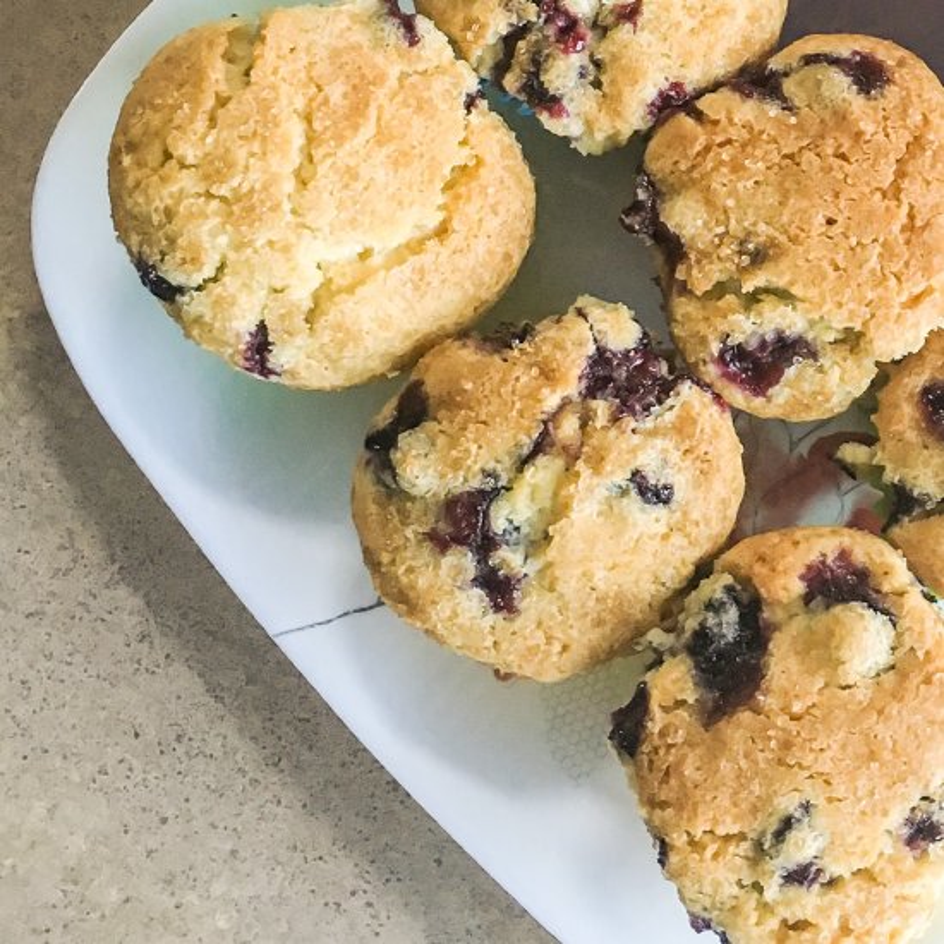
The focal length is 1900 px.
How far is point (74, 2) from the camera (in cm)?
40.0
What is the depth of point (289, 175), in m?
0.324
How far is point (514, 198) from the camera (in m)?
0.337
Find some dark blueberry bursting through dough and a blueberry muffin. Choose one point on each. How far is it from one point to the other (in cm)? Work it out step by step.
Dark blueberry bursting through dough: pixel (728, 651), depth ≈ 32.6 cm
Blueberry muffin: pixel (546, 490), depth ≈ 32.8 cm
Gap across the image ≈ 4.2 cm
Depth gap = 32.8 − 32.6 = 0.2 cm
Distance = √(gap across the image² + depth gap²) = √(4.2² + 0.2²) = 4.2 cm
